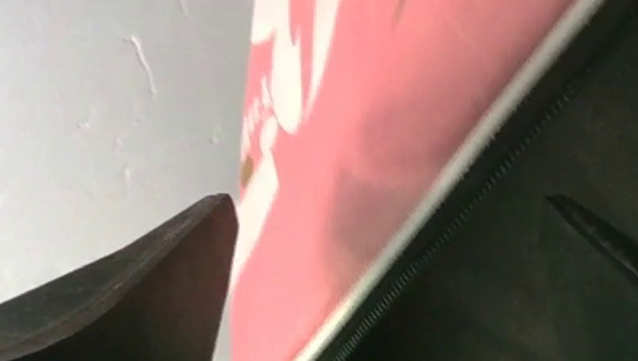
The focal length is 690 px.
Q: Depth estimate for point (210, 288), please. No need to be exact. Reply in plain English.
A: I'd estimate 13 centimeters.
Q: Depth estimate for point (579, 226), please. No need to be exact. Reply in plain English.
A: I'd estimate 12 centimeters.
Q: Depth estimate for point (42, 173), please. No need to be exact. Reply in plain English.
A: I'd estimate 63 centimeters.
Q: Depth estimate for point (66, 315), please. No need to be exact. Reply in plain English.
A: I'd estimate 9 centimeters.
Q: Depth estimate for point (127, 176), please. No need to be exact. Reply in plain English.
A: I'd estimate 66 centimeters.
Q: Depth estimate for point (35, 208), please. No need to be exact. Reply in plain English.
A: I'd estimate 64 centimeters.
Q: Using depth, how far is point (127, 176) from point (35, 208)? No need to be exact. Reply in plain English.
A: Best guess: 8 centimeters.
